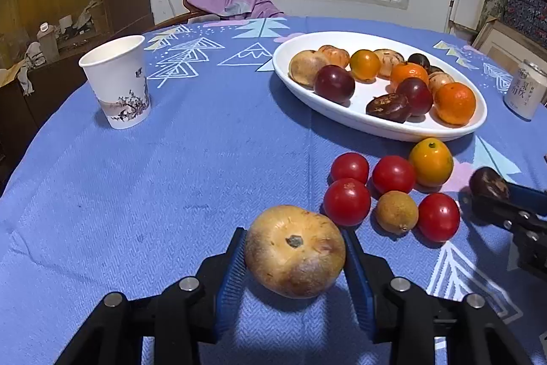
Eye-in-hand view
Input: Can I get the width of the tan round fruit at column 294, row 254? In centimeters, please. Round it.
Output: Close to 4 centimeters.
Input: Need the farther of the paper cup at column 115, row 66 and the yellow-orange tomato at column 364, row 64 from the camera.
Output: I'd go with the yellow-orange tomato.
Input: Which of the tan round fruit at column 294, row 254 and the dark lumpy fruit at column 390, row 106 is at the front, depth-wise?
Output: The nearer one is the tan round fruit.
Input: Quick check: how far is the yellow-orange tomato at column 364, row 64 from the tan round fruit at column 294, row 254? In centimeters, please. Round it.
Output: Estimated: 25 centimeters.
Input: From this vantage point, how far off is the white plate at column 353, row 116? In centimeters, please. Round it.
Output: Around 19 centimeters.
